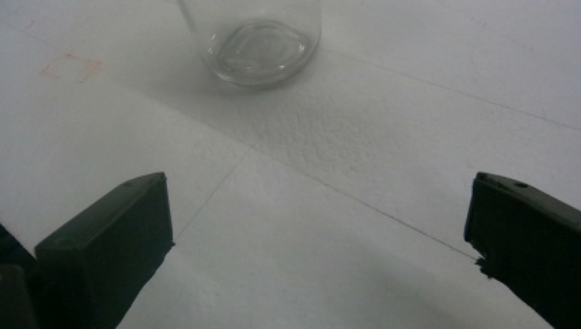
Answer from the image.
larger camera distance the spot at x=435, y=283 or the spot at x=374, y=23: The spot at x=374, y=23.
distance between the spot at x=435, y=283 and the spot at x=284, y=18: 20.8 cm.
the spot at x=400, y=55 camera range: 19.7 cm.
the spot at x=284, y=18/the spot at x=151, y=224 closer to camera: The spot at x=151, y=224.
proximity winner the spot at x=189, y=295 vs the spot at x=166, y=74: The spot at x=189, y=295.
